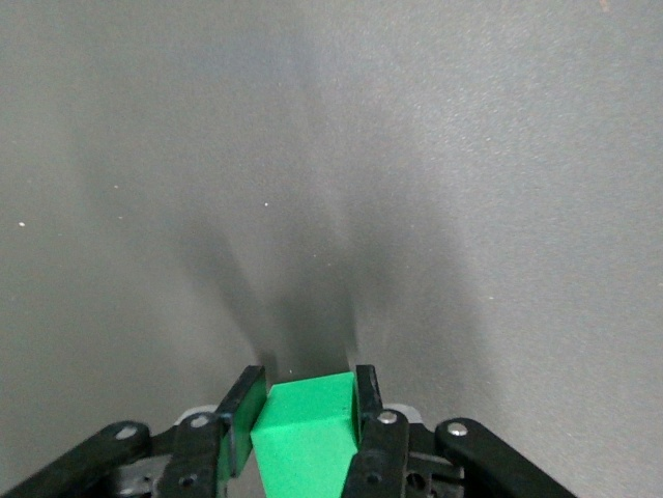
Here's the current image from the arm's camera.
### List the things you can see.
Gripper fingers, a green block, a grey surface

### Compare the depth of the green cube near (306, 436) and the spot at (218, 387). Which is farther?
the spot at (218, 387)

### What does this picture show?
A black two-fingered gripper has a bright green block between its fingers, above a plain grey surface.

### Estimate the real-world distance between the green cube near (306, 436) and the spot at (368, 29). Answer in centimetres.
14.7 centimetres

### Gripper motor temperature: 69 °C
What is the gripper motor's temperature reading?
The gripper motor reads 69 °C.

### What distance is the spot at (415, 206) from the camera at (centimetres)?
15.8 centimetres

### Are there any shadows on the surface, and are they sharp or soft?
Yes, there are soft, blurry shadows on the surface.

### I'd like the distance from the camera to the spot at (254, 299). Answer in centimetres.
17.3 centimetres

